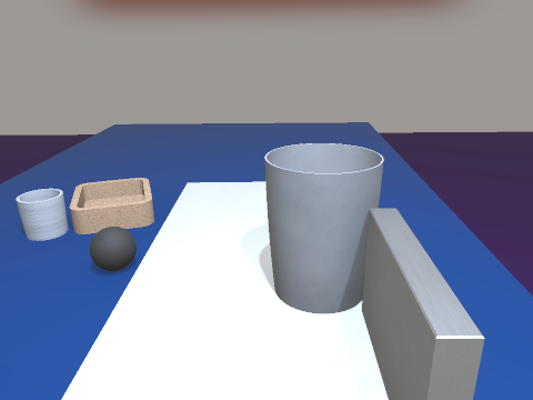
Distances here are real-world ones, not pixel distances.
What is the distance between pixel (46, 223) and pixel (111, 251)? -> roughly 13 cm
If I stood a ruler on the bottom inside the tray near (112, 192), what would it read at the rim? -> roughly 2 cm
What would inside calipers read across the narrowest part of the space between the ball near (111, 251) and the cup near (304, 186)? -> roughly 14 cm
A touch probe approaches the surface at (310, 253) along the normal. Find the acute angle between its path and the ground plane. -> roughly 3 degrees
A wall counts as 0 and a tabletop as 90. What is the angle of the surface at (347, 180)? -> roughly 1 degree
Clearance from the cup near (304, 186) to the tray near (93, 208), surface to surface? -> roughly 20 cm
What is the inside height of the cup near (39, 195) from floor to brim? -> roughly 4 cm
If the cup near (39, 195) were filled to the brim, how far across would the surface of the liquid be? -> roughly 4 cm
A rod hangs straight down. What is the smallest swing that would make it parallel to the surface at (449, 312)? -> roughly 90 degrees
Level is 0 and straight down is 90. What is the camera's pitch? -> roughly 21 degrees
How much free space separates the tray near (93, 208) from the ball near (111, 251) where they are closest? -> roughly 7 cm
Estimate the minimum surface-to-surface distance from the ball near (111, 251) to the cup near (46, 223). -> roughly 9 cm
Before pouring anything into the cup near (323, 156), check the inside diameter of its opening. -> roughly 9 cm
